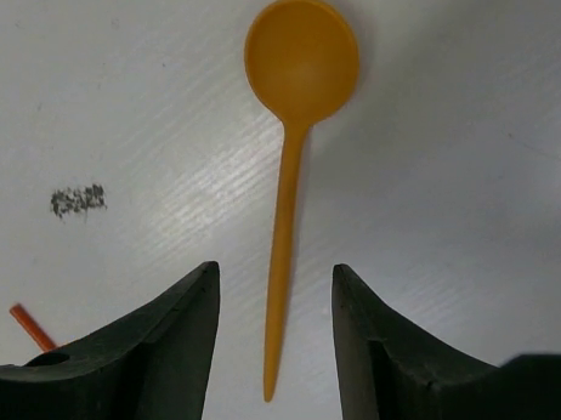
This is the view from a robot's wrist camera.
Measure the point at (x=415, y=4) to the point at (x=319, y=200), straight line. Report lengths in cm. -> approx 8.0 centimetres
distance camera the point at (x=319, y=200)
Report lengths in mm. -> Roughly 192 millimetres.
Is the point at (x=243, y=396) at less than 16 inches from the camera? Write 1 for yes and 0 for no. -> 1
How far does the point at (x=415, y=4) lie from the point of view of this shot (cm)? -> 16.4 centimetres or so.
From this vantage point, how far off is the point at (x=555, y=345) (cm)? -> 18.9 centimetres from the camera.
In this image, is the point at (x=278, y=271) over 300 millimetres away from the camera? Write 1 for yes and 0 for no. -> 0
